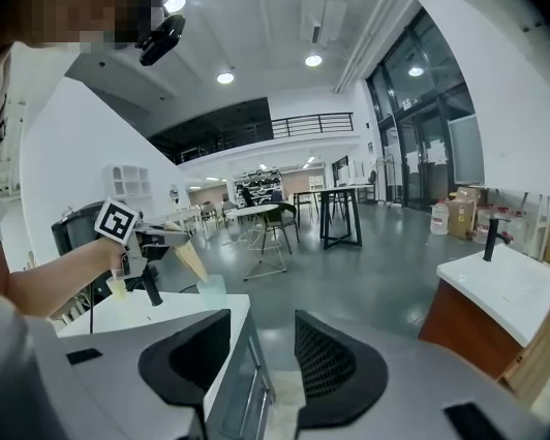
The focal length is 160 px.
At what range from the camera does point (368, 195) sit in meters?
5.38

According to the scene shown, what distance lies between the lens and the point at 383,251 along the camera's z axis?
163.7 cm

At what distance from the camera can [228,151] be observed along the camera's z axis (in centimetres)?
578.4

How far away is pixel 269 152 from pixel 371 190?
406.9 centimetres

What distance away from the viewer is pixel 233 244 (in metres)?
2.77

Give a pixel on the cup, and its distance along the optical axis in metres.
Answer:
(211,286), 0.395 metres

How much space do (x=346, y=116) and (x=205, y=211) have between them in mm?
6571

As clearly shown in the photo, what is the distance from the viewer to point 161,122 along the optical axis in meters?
5.44

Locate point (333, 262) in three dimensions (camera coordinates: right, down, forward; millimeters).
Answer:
(628, 450, 1574)

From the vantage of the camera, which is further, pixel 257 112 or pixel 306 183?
pixel 306 183

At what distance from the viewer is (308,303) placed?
3.431ft

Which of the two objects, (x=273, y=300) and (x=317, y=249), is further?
(x=317, y=249)

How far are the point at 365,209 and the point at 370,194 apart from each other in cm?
134.3

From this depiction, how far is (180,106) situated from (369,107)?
24.105 feet

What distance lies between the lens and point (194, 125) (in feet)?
20.92

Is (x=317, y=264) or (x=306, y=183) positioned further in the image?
(x=306, y=183)

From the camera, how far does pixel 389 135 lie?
4.19 metres

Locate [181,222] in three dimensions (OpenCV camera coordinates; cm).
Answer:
(-241.0, 3.6, 361.5)
